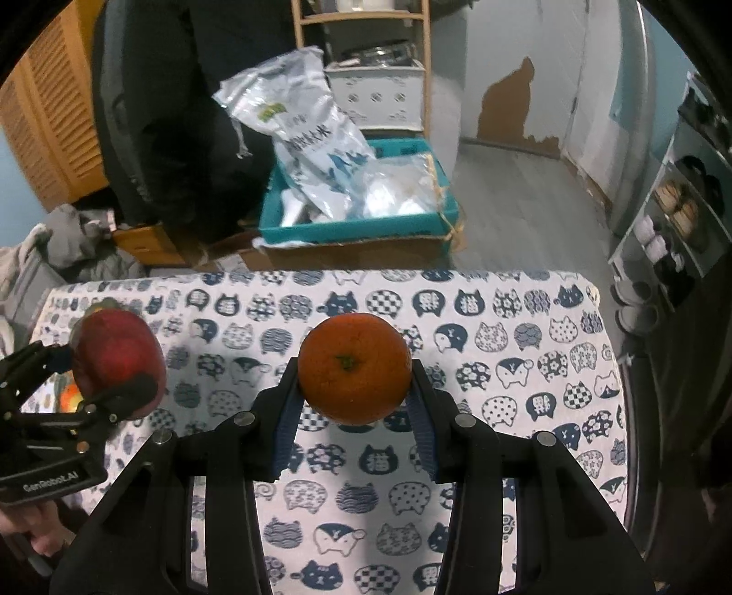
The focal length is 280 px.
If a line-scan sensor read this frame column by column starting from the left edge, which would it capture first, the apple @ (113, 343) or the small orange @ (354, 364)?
The apple.
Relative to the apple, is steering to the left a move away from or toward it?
Toward.
